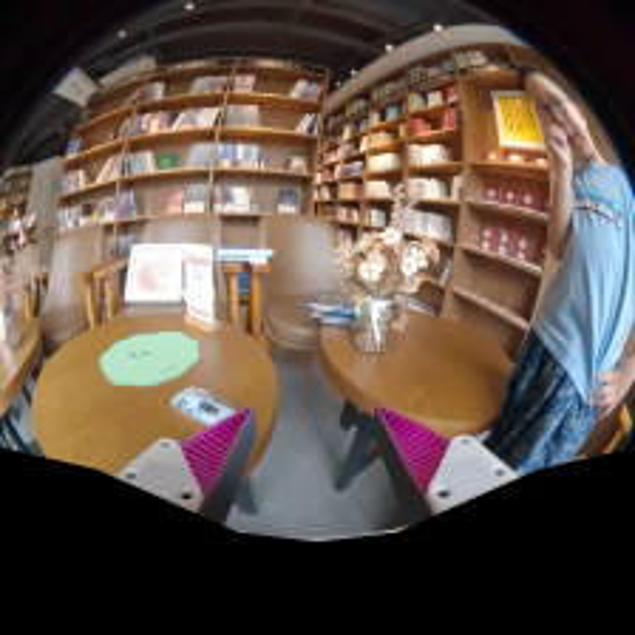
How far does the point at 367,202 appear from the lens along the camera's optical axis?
10.033 ft

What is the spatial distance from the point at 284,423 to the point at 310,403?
0.193 meters

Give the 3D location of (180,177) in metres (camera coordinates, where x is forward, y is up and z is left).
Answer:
(1.738, 1.277, 1.262)

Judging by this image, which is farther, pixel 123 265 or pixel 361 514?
pixel 123 265

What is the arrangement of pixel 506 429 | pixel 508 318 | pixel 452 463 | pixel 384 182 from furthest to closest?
1. pixel 384 182
2. pixel 508 318
3. pixel 506 429
4. pixel 452 463

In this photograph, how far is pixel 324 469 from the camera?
2.769 feet

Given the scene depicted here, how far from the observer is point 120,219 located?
147.0 centimetres

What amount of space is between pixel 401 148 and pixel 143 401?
124.89 inches

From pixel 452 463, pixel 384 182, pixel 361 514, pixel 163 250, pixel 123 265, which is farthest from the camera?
pixel 384 182

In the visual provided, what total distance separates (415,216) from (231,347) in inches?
90.76

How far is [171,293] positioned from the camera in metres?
0.995

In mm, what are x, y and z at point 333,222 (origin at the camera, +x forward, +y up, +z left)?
(4019, 1601, -261)

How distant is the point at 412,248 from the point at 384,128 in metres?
3.058

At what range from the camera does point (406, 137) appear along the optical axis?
1.988 meters

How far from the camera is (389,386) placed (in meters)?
0.471

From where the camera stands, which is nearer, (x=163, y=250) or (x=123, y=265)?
(x=123, y=265)

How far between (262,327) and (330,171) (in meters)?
4.033

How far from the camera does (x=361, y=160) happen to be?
10.315 ft

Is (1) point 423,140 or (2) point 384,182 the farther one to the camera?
(2) point 384,182

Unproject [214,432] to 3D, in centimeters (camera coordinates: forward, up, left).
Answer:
(11.0, -6.0, 5.4)

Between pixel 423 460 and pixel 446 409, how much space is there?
399 mm

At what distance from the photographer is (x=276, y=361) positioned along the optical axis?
1530 millimetres

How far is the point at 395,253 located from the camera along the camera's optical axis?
461mm
